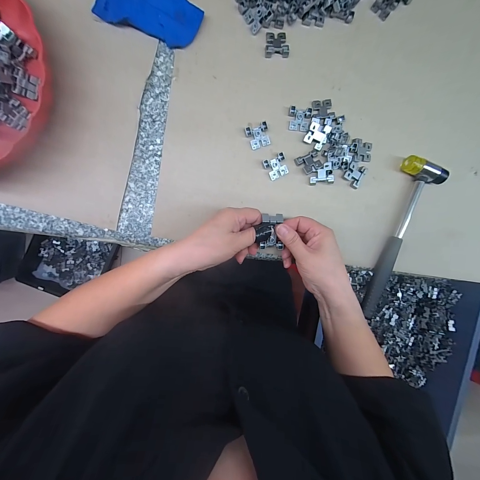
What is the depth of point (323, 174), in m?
0.310
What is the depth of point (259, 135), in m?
0.302
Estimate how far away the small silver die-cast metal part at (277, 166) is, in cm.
31.2
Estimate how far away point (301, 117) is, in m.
0.308
